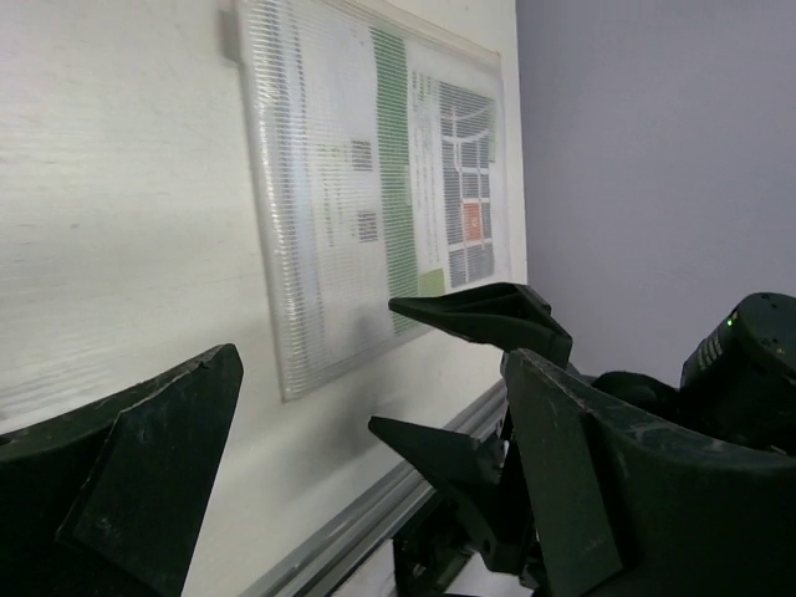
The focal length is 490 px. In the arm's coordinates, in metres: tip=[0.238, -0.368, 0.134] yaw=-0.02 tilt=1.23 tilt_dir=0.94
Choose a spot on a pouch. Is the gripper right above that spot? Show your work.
Pouch: at (361, 174)
Spot straight below the gripper: (154, 340)
Gap right in the picture ≈ 0.138 m
Gap up in the picture ≈ 0.101 m
Picture right, in the arm's axes = (cos(yaw), sin(yaw)) = (cos(-0.02), sin(-0.02)) = (1.000, -0.020)
Picture up, in the arm's axes = (-sin(yaw), cos(yaw)) = (0.020, 1.000)
Move = gap right × picture right + gap up × picture up = 0.138 × (1.000, -0.020) + 0.101 × (0.020, 1.000) = (0.140, 0.098) m
Goal = tip + move = (0.238, -0.368) + (0.140, 0.098) = (0.378, -0.270) m
Length of the move = √(0.140² + 0.098²) = 0.171 m
Lined up (within 0.02 m)? 0.171 ≥ 0.02, so no
